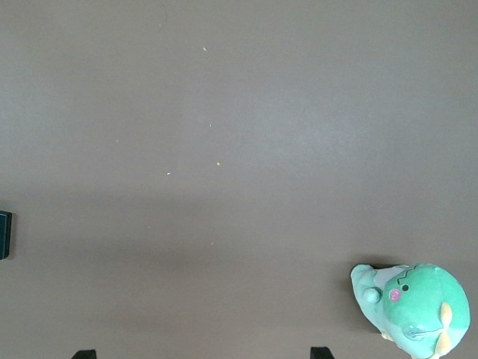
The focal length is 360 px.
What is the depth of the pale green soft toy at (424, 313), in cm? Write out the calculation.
Real span ≈ 14.5 cm
Endpoints: (380, 269), (456, 345)
Apparent span = sqrt((456 - 380)^2 + (345 - 269)^2) = 107 px
Distance from the camera = focal length * real span / apparent span = 360 * 14.5 / 107 = 48.8 cm
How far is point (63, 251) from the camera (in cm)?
62.5
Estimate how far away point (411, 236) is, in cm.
60.3
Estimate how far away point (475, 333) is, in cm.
62.9
